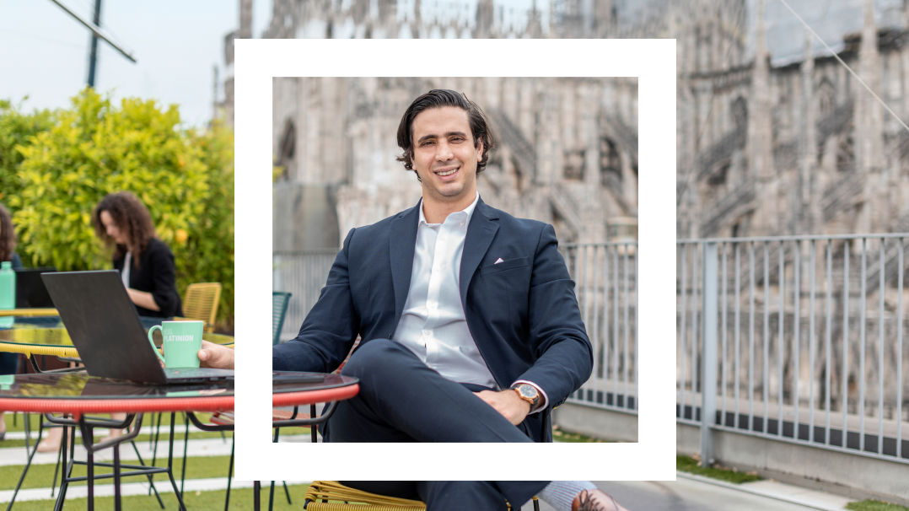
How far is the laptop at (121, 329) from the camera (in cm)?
147.0
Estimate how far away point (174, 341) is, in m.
1.57
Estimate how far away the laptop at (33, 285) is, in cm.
459.0
